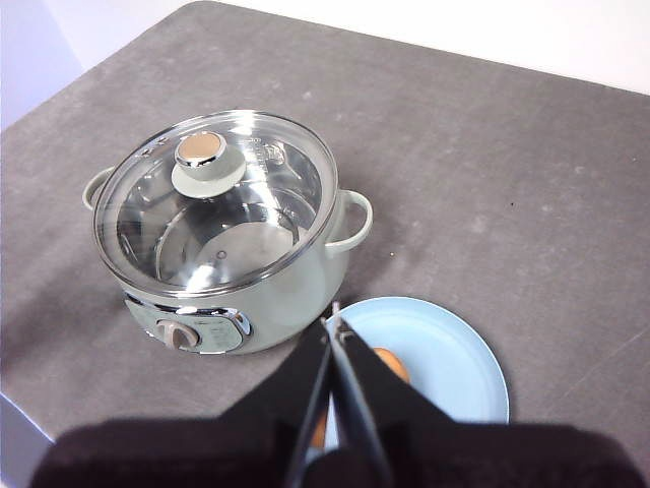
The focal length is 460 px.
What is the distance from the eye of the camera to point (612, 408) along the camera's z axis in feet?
1.385

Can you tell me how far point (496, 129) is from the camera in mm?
663

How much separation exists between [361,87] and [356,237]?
1.397 ft

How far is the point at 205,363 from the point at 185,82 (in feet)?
1.788

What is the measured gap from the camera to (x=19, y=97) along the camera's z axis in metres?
1.397

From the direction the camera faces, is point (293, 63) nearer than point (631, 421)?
No

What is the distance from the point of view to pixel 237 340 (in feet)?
1.374

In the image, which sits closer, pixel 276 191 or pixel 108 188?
pixel 108 188

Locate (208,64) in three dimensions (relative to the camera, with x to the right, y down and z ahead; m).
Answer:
(-0.230, -0.329, 0.849)

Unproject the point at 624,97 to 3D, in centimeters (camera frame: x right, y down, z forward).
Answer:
(42.8, -21.5, 67.7)

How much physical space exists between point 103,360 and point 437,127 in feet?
1.748

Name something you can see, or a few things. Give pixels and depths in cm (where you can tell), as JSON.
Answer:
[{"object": "steamer", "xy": [224, 234], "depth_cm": 56.8}, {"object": "plate", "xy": [447, 356], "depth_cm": 46.0}, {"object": "potato", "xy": [388, 362]}]

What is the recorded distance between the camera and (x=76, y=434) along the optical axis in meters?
0.055

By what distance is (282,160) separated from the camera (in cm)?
51.6

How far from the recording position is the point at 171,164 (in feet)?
1.601

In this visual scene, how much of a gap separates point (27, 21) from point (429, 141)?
1322mm

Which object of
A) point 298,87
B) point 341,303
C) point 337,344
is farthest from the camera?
point 298,87

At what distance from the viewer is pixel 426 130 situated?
67.8 centimetres
